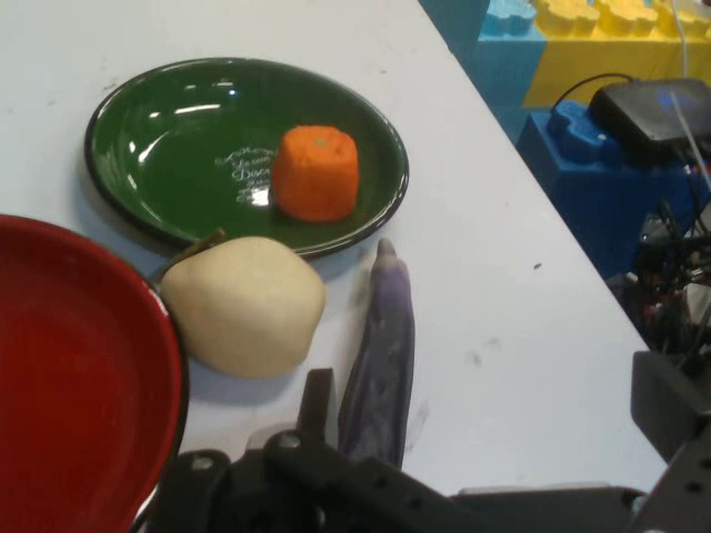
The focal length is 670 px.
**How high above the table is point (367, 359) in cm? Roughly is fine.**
Its height is 3 centimeters.

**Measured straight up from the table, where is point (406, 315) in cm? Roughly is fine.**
Its height is 3 centimeters.

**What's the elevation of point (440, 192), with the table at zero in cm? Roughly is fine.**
Its height is 0 centimeters.

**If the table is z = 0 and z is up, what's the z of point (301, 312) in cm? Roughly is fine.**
It's 5 centimeters up.

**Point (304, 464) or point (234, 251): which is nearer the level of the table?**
It's point (234, 251).

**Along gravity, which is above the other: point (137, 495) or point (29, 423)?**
It's point (137, 495).

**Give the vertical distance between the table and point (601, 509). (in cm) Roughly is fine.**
Its height is 23 centimeters.

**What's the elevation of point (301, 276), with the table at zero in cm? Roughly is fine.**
It's 6 centimeters up.

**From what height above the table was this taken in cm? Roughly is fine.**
The camera is at 33 centimeters.

